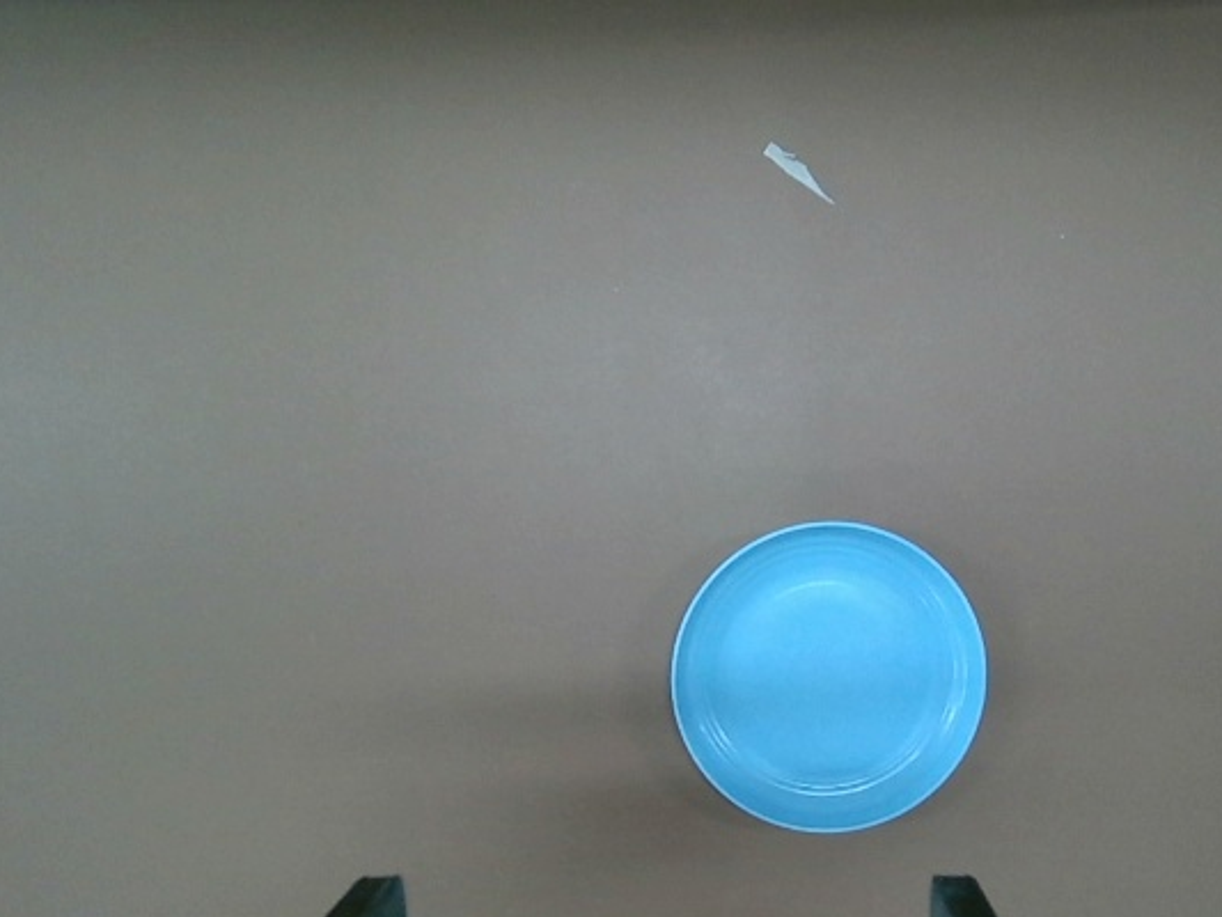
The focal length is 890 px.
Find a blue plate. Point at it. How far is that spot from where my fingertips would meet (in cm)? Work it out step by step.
Where the fingertips would meet: pixel (671, 896), depth ≈ 16.4 cm
Blue plate: pixel (828, 652), depth ≈ 57.1 cm
Ahead = object depth - fingertip depth = 57.1 - 16.4 = 40.7 cm
Right of the fingertips ≈ 7.6 cm
Down from the fingertips ≈ -0.3 cm
Total distance = sqrt(ahead^2 + right^2 + down^2) = sqrt(40.7^2 + 7.6^2 + (-0.3)^2) = 41.4 cm
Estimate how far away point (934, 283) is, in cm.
56.2
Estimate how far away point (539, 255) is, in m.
0.556
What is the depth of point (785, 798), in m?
0.566
